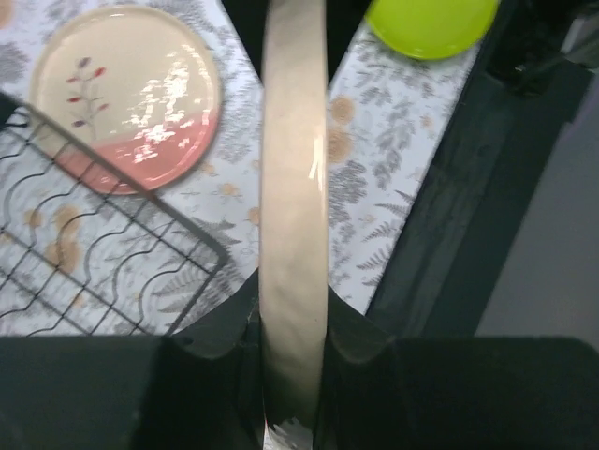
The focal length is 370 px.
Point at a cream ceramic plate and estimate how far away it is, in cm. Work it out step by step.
Location: (125, 77)
Endpoints: (61, 30), (209, 139)
Size in the image = sqrt((209 - 61)**2 + (139 - 30)**2) = 184 px
Physical size ~ 20.8 cm
Distance = focal length * physical size / size in the image = 370 * 20.8 / 184 = 41.8 cm
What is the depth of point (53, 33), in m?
0.413
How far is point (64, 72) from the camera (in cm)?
40.4
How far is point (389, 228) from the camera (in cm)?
41.2
